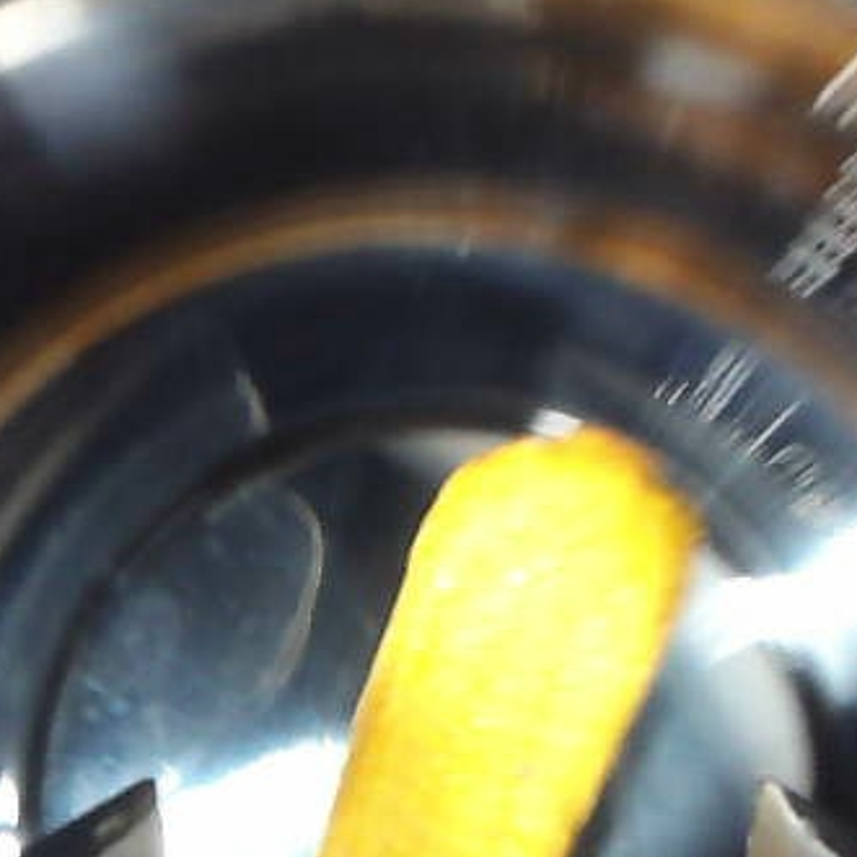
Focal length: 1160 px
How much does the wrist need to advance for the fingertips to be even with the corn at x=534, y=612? Approximately 0.9 inches.
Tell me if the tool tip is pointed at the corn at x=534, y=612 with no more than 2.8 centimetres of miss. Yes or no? Yes
